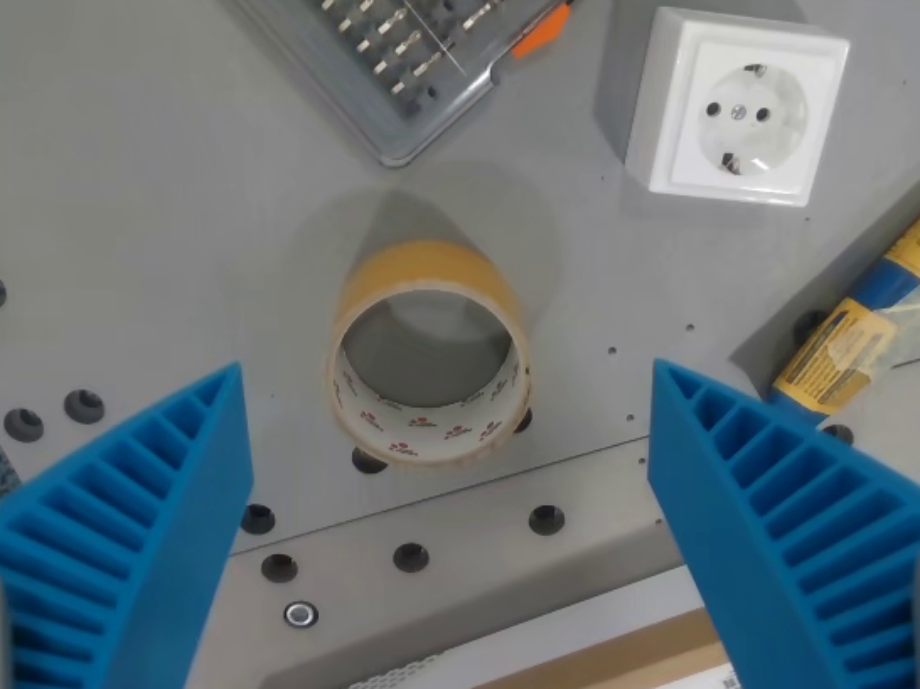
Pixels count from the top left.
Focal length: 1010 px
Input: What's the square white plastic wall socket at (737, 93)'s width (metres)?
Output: 0.071
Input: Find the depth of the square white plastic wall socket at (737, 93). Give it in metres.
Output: 0.382
